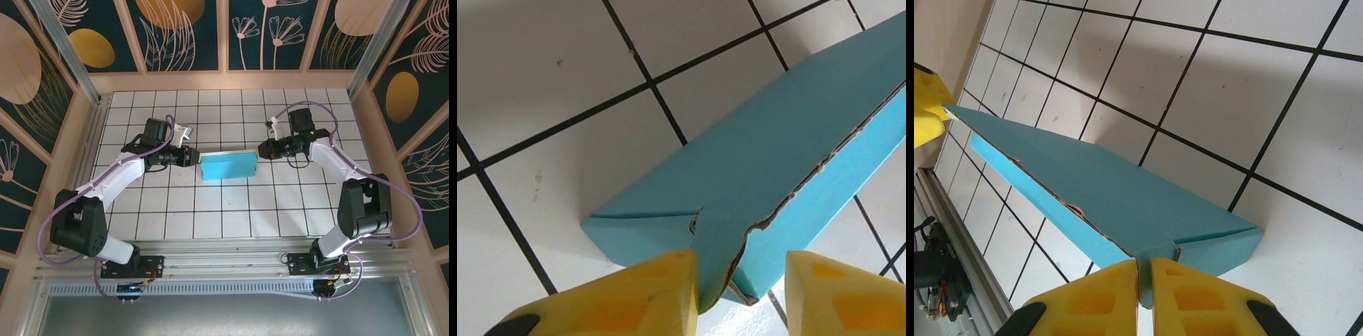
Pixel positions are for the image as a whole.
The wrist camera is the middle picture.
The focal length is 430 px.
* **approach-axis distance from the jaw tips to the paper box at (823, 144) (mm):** 33
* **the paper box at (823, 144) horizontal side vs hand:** right
